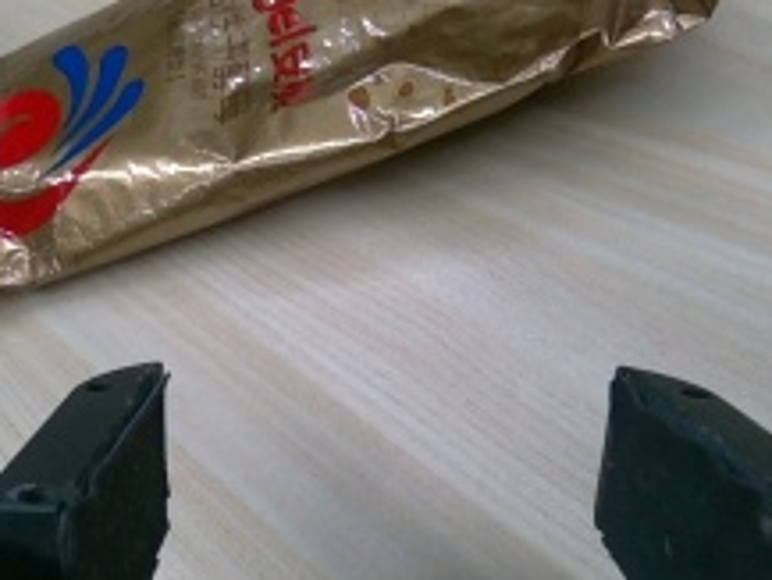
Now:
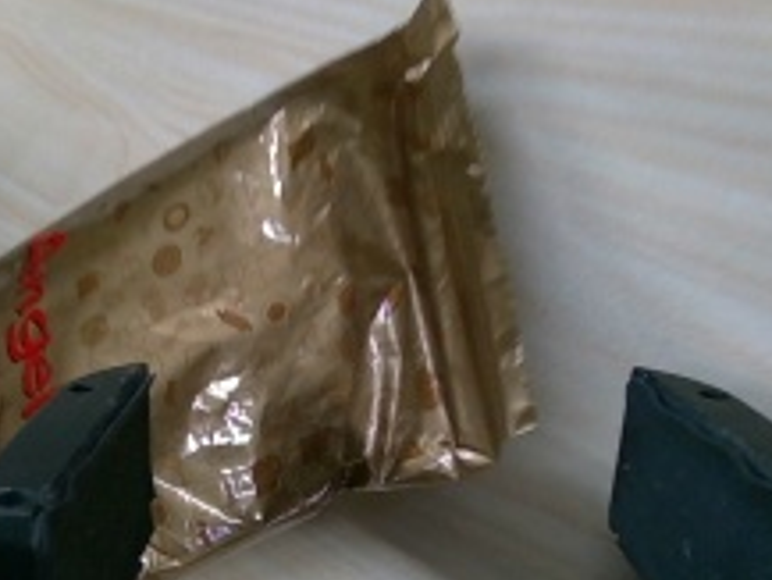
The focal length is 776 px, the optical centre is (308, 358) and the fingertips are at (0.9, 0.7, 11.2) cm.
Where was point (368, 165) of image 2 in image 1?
out of view
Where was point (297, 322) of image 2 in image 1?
out of view
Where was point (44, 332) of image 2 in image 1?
out of view
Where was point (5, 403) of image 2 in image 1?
[249, 39]
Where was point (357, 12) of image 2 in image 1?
out of view
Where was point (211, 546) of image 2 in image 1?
[461, 104]
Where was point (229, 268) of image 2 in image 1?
out of view
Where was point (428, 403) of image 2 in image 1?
out of view
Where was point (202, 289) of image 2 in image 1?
out of view
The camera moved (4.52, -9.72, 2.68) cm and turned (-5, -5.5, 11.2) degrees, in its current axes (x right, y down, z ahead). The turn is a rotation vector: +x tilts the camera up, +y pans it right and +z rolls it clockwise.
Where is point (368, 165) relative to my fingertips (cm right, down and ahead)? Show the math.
Same point in image 1: out of view, so can't triangulate
Depth ≈ 12.7 cm
Right of the camera = (x − centre x) × depth ÷ focal length = (368 − 308) × 12.7 ÷ 776 = 1.0 cm
Down from the camera = (y − centre y) × depth ÷ focal length = (165 − 358) × 12.7 ÷ 776 = -3.2 cm
Offset = (right, down, depth) − fingertips = (1.0, -3.2, 12.7) − (0.9, 0.7, 11.2) = (0.1, -3.9, 1.5) cm
Is that point where the fingertips would close? no
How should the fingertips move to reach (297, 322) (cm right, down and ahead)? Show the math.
Same point in image 1: out of view, so can't triangulate
Depth ≈ 12.3 cm
Right of the camera = (x − centre x) × depth ÷ focal length = (297 − 308) × 12.3 ÷ 776 = -0.2 cm
Down from the camera = (y − centre y) × depth ÷ focal length = (322 − 358) × 12.3 ÷ 776 = -0.6 cm
Offset = (right, down, depth) − fingertips = (-0.2, -0.6, 12.3) − (0.9, 0.7, 11.2) = (-1.1, -1.3, 1.1) cm
Is that point where the fingertips would close? maybe
